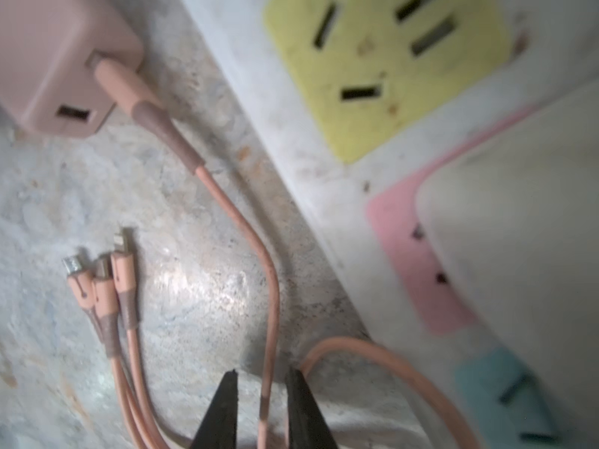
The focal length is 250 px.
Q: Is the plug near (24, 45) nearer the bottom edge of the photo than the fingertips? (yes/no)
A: no
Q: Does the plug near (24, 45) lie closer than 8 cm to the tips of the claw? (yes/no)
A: no
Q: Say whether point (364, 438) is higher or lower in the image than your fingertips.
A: lower
